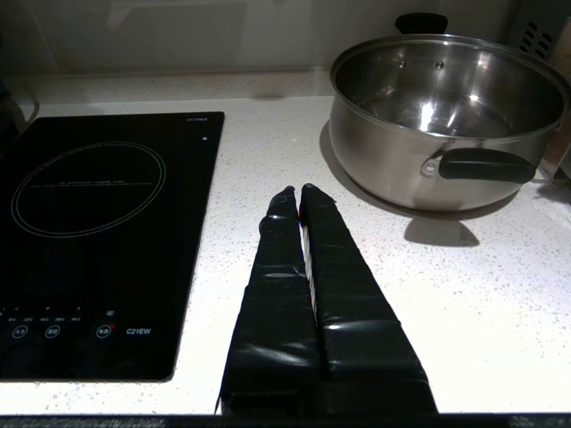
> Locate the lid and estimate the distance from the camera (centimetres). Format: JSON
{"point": null, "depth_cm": null}
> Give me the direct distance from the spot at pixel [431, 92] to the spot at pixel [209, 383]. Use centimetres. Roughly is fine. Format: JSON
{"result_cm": 39}
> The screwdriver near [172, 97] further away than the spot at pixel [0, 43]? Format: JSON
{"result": null}
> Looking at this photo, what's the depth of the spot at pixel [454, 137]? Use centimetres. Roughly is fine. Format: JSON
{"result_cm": 30}
